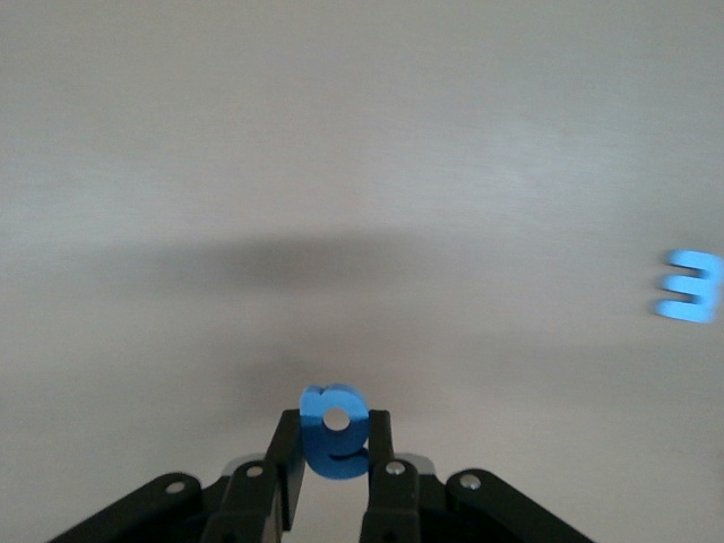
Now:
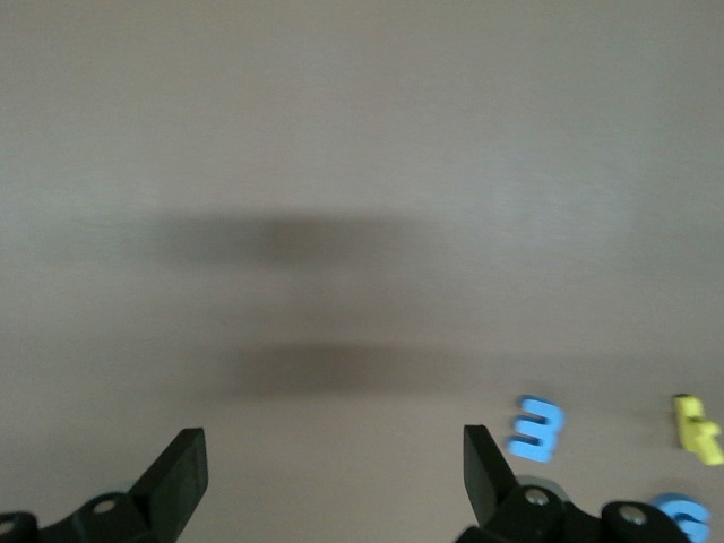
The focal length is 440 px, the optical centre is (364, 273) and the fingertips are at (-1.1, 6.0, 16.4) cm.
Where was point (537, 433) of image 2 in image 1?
[694, 289]
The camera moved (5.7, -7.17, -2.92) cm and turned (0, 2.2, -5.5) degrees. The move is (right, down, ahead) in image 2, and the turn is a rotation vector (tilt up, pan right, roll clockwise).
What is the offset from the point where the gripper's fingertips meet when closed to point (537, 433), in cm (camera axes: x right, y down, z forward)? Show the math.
In image 1: (694, 289)
Lens distortion: small
Without the rotation = (694, 289) rotated by (0, -2.2, 5.5) degrees = (665, 318)
Parallax in x = 665 - 537 = 128 px
Pixels from centre = 665 - 364 = 301 px
Depth = (focal length × move right - pixels from centre × move ahead) / parallax = (440 × 5.7 - 301 × (-2.92)) / 128 = (2508 - (-878.92)) / 128 = 3386.92 / 128 = 26.5 cm
Right of the camera ≈ 10.5 cm
Down from the camera ≈ 9.8 cm
Offset = (right, down, depth) - fingertips = (10.5, 9.8, 26.5) - (-1.1, 6.0, 16.4) = (11.6, 3.8, 10.1) cm
Would closing now pinch that exact spot? no
